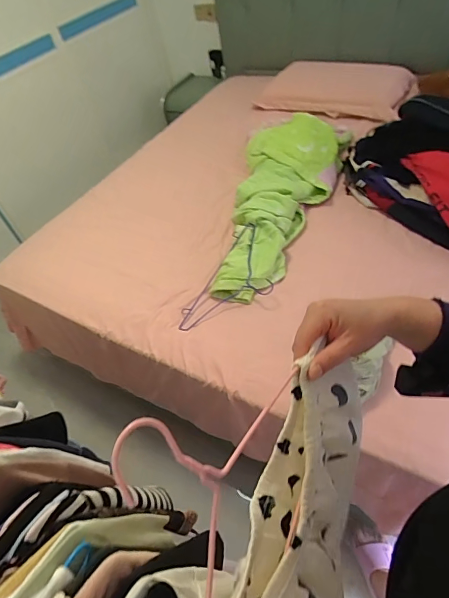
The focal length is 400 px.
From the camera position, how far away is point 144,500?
2.057 feet

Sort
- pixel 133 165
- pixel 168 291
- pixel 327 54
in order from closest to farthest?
pixel 168 291 < pixel 133 165 < pixel 327 54

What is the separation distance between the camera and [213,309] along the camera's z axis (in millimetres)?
1242

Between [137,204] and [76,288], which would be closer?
[76,288]

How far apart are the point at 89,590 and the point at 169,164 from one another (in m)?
1.640

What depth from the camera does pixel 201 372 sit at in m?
1.115

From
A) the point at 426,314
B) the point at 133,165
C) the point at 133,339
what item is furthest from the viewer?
the point at 133,165

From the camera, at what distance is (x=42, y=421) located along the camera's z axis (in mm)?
760

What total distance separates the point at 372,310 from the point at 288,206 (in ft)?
3.319

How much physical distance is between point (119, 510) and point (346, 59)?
2.161m

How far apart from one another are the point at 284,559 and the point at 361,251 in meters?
1.146

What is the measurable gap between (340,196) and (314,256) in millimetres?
282

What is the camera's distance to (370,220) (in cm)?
138.1

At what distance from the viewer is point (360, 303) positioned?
16.92 inches

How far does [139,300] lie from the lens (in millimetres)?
1312

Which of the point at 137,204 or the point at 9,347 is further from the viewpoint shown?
the point at 9,347

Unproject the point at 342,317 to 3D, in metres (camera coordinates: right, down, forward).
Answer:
(0.121, 0.019, 0.407)

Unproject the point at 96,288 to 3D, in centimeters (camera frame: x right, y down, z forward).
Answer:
(-42.7, -3.4, 132.7)

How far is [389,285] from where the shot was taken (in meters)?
1.309

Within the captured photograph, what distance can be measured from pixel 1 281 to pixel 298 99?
1.584 m

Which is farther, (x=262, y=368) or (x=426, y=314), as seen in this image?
(x=262, y=368)

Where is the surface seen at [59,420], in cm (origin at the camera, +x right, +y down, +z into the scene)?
(-33.5, 24.7, 80.9)

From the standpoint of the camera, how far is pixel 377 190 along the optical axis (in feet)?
4.481
